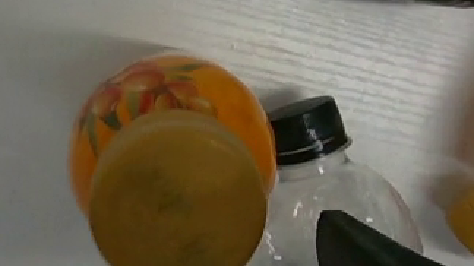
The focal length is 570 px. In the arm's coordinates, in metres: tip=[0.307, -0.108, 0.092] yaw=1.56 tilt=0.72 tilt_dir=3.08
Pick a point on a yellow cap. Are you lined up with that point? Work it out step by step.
Yellow cap: pixel (177, 206)
Going straight down, the gripper lands at: (151, 222)
Error right in the picture ~ 0.006 m
Error up in the picture ~ 0.012 m
Picture right, in the arm's axes = (cos(yaw), sin(yaw)) = (cos(1.56), sin(1.56)) = (0.011, 1.000)
Picture up, in the arm's axes = (-sin(yaw), cos(yaw)) = (-1.000, 0.011)
Move = error right * picture right + error up * picture up = 0.006 * (0.011, 1.000) + 0.012 * (-1.000, 0.011) = (-0.012, 0.006) m
Goal = tip + move = (0.307, -0.108) + (-0.012, 0.006) = (0.295, -0.102) m
Length of the move = sqrt((-0.012)**2 + 0.006**2) = 0.013 m
Lined up (within 0.02 m)? 0.013 < 0.02, so yes
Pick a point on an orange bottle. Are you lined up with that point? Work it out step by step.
Orange bottle: pixel (171, 151)
Going straight down, the gripper lands at: (151, 222)
Error right in the picture ~ 0.005 m
Error up in the picture ~ 0.023 m
Picture right, in the arm's axes = (cos(yaw), sin(yaw)) = (cos(1.56), sin(1.56)) = (0.011, 1.000)
Picture up, in the arm's axes = (-sin(yaw), cos(yaw)) = (-1.000, 0.011)
Move = error right * picture right + error up * picture up = 0.005 * (0.011, 1.000) + 0.023 * (-1.000, 0.011) = (-0.023, 0.005) m
Goal = tip + move = (0.307, -0.108) + (-0.023, 0.005) = (0.284, -0.103) m
Length of the move = sqrt((-0.023)**2 + 0.005**2) = 0.024 m
Lined up (within 0.02 m)? 0.024 >= 0.02, so no
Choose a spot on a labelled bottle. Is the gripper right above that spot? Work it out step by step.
Labelled bottle: pixel (321, 180)
Going straight down, the gripper lands at: (151, 222)
Error right in the picture ~ 0.060 m
Error up in the picture ~ 0.000 m
Picture right, in the arm's axes = (cos(yaw), sin(yaw)) = (cos(1.56), sin(1.56)) = (0.011, 1.000)
Picture up, in the arm's axes = (-sin(yaw), cos(yaw)) = (-1.000, 0.011)
Move = error right * picture right + error up * picture up = 0.060 * (0.011, 1.000) + 0.000 * (-1.000, 0.011) = (0.001, 0.060) m
Goal = tip + move = (0.307, -0.108) + (0.001, 0.060) = (0.308, -0.048) m
Length of the move = sqrt(0.001**2 + 0.060**2) = 0.060 m
Lined up (within 0.02 m)? 0.060 >= 0.02, so no
